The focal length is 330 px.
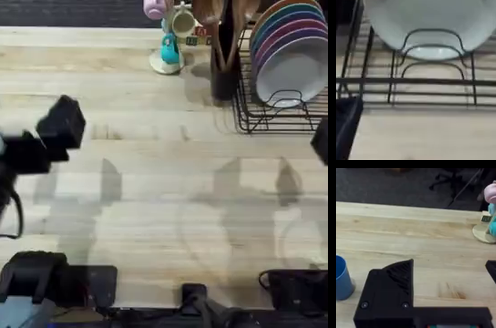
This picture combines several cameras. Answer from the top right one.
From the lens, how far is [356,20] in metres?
0.500

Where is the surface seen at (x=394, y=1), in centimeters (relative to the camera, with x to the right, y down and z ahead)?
(-2.7, -10.2, 41.9)

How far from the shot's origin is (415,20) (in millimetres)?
434

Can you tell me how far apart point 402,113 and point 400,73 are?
0.060m

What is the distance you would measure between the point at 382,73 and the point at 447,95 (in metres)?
0.093

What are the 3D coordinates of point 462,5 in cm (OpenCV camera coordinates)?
(6.0, -9.6, 41.7)

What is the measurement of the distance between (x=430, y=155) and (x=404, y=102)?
0.076 meters

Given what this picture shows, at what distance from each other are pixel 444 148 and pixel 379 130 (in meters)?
0.083

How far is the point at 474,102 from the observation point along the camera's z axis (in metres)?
0.413

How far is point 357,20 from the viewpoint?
50.5cm

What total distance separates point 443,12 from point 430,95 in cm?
11.1

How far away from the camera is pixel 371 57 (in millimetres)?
466

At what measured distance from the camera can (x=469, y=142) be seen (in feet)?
1.306

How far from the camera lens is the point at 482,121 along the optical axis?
1.353ft

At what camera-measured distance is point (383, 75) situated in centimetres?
45.0

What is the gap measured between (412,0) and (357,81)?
142 millimetres

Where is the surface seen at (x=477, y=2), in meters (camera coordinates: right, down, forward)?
(0.079, -0.100, 0.412)

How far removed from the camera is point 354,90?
1.422ft
